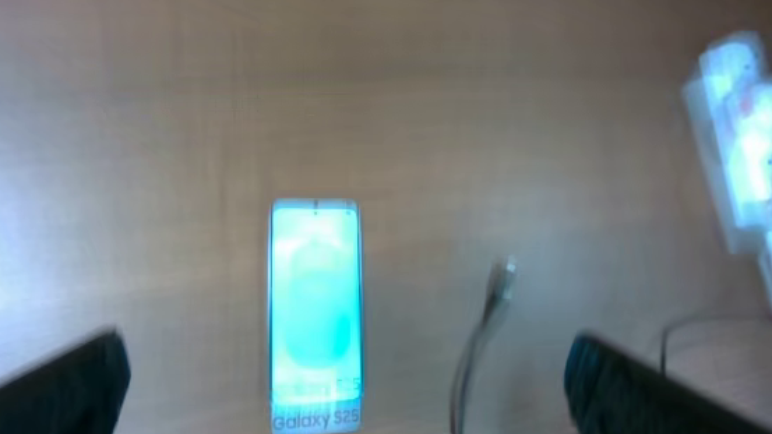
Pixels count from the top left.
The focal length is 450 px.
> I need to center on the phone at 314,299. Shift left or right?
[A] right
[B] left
B
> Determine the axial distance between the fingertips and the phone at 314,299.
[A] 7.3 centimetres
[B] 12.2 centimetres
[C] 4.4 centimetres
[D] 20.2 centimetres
D
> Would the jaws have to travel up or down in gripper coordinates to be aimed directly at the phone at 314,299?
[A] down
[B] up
A
